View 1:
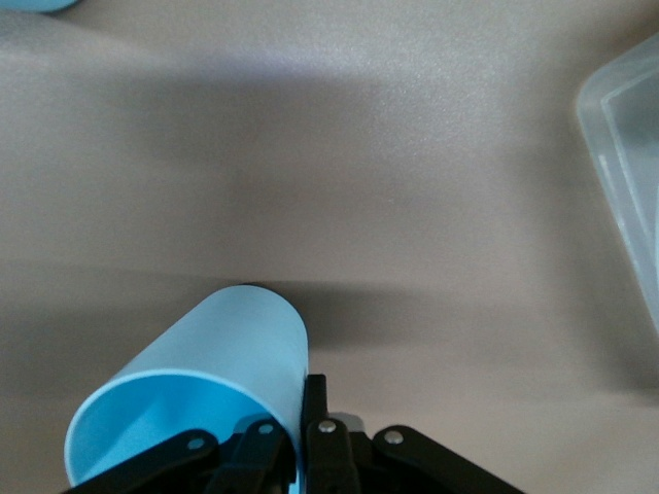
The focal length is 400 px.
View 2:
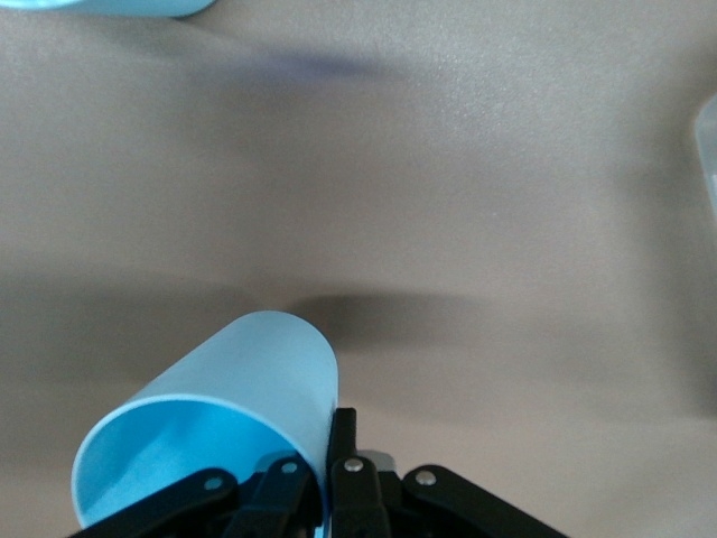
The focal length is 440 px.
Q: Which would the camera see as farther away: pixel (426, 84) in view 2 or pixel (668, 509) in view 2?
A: Pixel (668, 509) in view 2, by depth.
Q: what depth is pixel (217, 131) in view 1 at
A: Roughly 165 millimetres from the viewpoint.
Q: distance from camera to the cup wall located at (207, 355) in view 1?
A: Roughly 120 millimetres.
